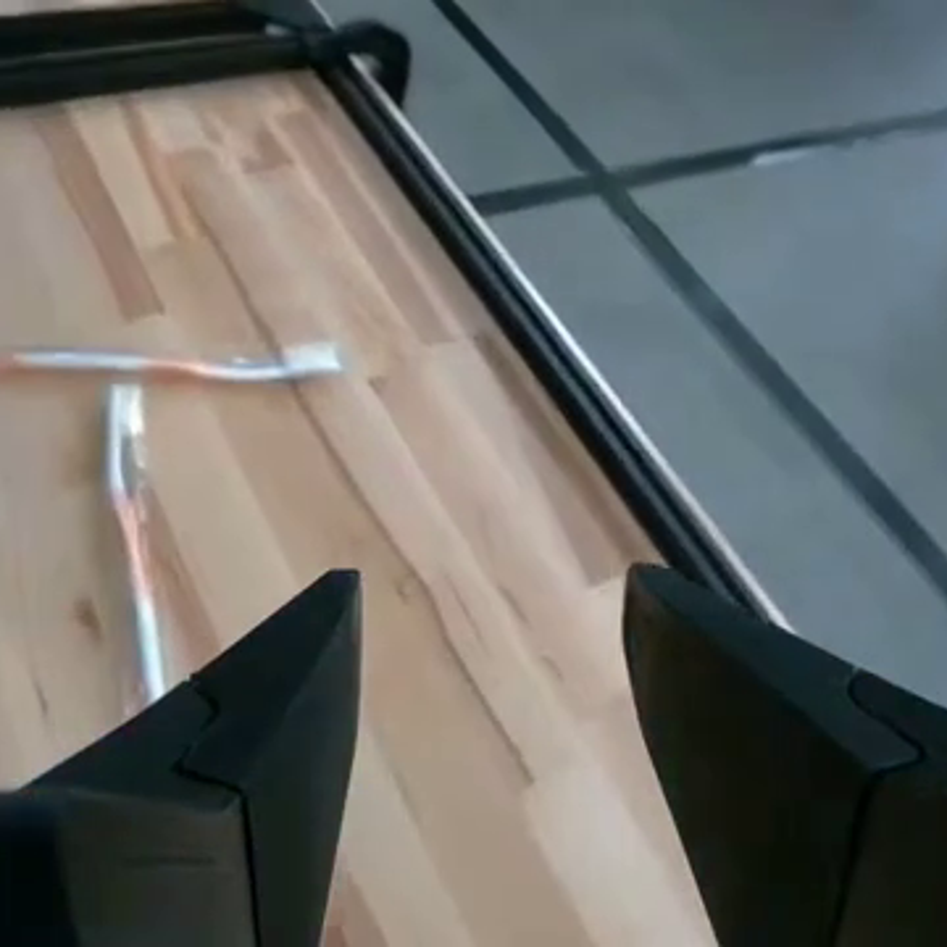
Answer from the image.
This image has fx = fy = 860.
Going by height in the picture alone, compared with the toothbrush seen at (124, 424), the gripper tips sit lower.
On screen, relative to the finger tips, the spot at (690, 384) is higher.
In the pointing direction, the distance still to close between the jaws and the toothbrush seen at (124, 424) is 317 mm.
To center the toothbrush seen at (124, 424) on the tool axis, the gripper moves 162 mm left and 77 mm down.
